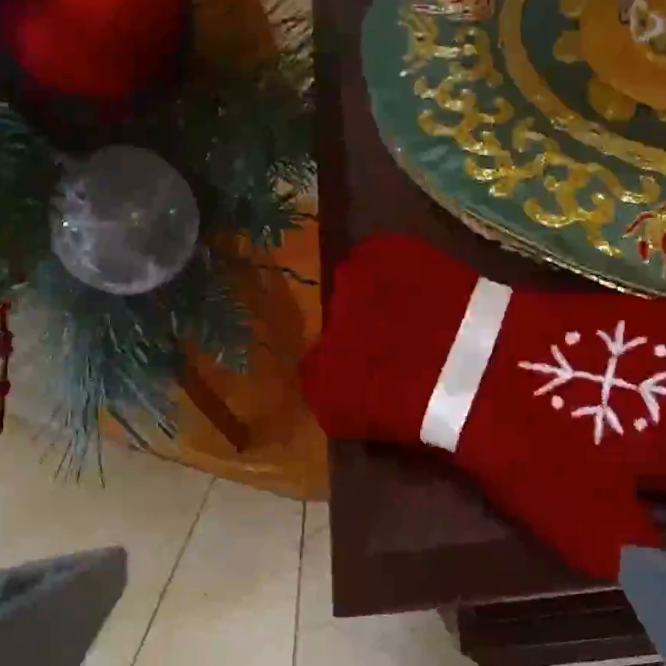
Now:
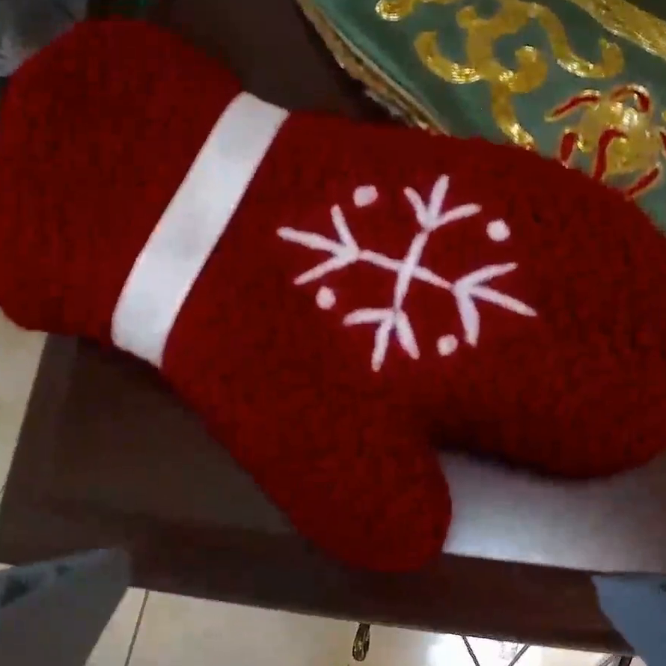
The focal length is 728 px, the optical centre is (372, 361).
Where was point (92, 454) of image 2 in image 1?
[394, 519]
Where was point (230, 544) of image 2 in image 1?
[508, 553]
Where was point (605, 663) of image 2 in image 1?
out of view
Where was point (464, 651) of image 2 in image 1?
out of view
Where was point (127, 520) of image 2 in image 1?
[432, 555]
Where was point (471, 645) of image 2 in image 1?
out of view
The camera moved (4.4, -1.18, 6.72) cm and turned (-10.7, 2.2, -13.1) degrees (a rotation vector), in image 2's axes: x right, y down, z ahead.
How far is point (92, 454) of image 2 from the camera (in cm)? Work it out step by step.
Same point in image 1: (394, 519)
Lens distortion: small
Without the rotation = (394, 519) rotated by (10.7, -2.2, 13.1) degrees = (346, 379)
Shift in x = 346 - 92 = 254 px
Pixels from centre = 346 - 372 = -26 px
Depth = (focal length · move right - pixels from centre · move ahead) / shift = (728 · 4.4 - (-26) · 6.72) / 254 = (3203.2 - (-174.72)) / 254 = 3377.92 / 254 = 13.3 cm
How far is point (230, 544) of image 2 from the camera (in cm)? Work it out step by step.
Same point in image 1: (508, 553)
Lens distortion: small
Without the rotation = (508, 553) rotated by (10.7, -2.2, 13.1) degrees = (445, 435)
Shift in x = 445 - 230 = 215 px
Pixels from centre = 445 - 372 = 73 px
Depth = (focal length · move right - pixels from centre · move ahead) / shift = (728 · 4.4 - 73 · 6.72) / 215 = (3203.2 - 490.56) / 215 = 2712.64 / 215 = 12.6 cm
